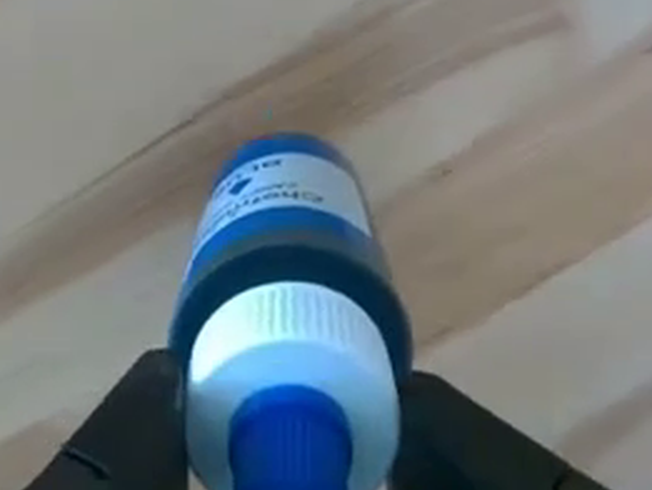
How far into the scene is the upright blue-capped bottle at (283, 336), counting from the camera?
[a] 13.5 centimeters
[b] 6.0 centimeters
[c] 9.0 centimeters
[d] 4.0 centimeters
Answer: [c]
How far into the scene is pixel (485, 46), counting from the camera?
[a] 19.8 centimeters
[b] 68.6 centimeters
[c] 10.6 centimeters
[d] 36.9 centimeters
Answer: [a]
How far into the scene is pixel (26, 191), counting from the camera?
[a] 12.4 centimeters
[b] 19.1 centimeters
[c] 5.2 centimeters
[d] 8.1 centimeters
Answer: [b]
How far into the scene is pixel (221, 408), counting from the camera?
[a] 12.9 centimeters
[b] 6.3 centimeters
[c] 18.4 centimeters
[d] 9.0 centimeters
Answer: [d]
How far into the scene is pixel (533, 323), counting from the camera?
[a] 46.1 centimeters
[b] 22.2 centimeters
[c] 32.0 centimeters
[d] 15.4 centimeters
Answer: [b]
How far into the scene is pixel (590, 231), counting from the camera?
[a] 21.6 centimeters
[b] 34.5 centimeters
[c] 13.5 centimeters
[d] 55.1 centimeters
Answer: [a]
